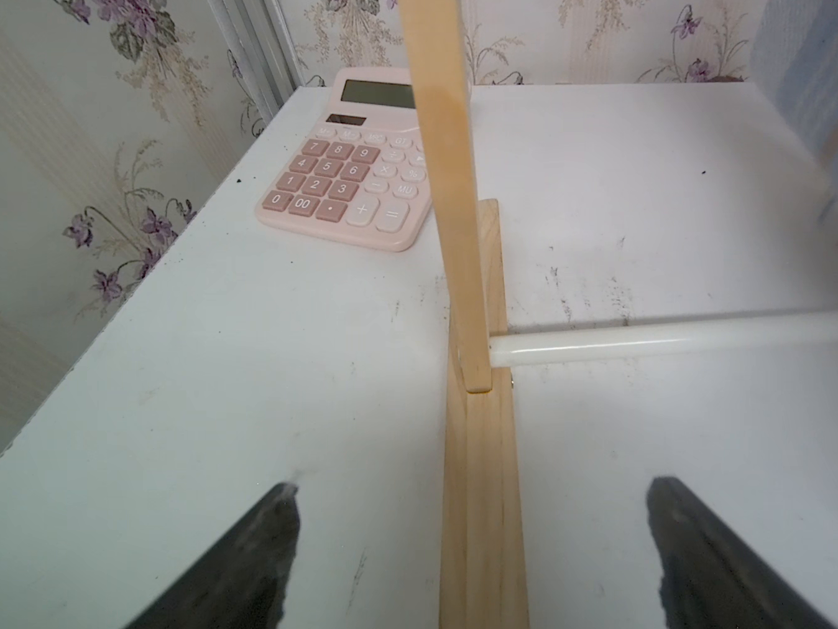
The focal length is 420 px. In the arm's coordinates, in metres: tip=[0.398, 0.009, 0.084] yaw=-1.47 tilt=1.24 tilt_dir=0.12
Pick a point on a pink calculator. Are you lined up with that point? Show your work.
Pink calculator: at (350, 192)
Spot straight below the gripper: (490, 562)
Gap right in the picture ≈ -0.087 m
Gap up in the picture ≈ 0.193 m
Picture right, in the arm's axes = (cos(yaw), sin(yaw)) = (cos(-1.47), sin(-1.47)) = (0.101, -0.995)
Picture up, in the arm's axes = (-sin(yaw), cos(yaw)) = (0.995, 0.101)
Move = gap right · picture right + gap up · picture up = -0.087 · (0.101, -0.995) + 0.193 · (0.995, 0.101) = (0.183, 0.106) m
Goal = tip + move = (0.398, 0.009) + (0.183, 0.106) = (0.581, 0.115) m
Distance to move = √(0.183² + 0.106²) = 0.211 m
Lined up (within 0.02 m)? 0.211 ≥ 0.02, so no
